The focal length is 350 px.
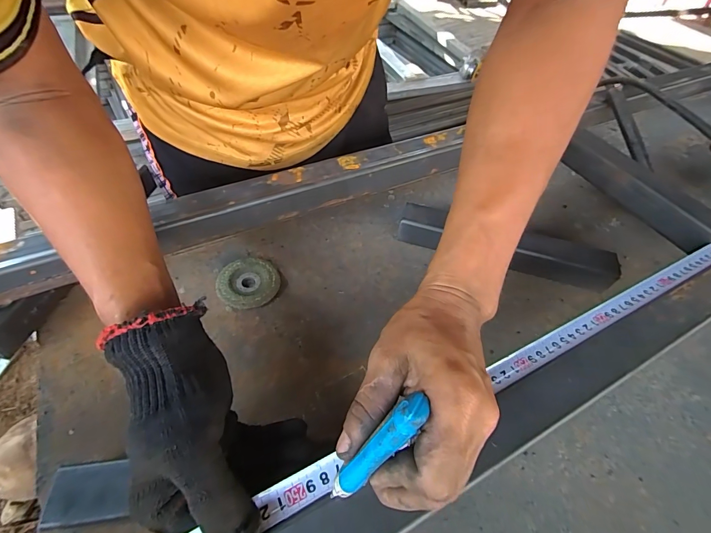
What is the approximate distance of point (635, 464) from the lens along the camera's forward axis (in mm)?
332

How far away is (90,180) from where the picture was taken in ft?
0.842

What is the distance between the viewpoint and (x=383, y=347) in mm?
210

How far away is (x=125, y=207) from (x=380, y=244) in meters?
0.295

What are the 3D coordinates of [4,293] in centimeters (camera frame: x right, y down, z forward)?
(-30.5, 2.4, 30.8)

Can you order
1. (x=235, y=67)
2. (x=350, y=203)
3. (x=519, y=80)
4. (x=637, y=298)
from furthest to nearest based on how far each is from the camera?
1. (x=350, y=203)
2. (x=637, y=298)
3. (x=235, y=67)
4. (x=519, y=80)

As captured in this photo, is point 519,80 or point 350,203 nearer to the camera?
point 519,80

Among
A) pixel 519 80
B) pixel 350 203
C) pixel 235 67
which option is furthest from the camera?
pixel 350 203

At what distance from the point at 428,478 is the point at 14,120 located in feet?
1.116

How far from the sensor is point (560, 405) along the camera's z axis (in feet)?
0.868

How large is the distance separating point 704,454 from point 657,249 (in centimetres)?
28.3

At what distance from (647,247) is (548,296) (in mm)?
196

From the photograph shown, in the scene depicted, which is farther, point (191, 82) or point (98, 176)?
point (191, 82)

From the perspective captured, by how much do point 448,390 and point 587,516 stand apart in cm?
24.9

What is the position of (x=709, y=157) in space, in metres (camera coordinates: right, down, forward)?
(0.647, -0.199, 0.648)

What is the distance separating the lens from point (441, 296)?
229 mm

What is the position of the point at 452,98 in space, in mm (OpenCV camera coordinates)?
(377, -656, 1384)

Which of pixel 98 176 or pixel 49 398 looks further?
pixel 49 398

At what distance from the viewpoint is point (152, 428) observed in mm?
205

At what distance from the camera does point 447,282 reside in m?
0.235

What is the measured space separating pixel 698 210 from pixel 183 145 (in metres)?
0.595

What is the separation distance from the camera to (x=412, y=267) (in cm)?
45.9

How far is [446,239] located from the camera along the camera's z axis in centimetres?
25.3
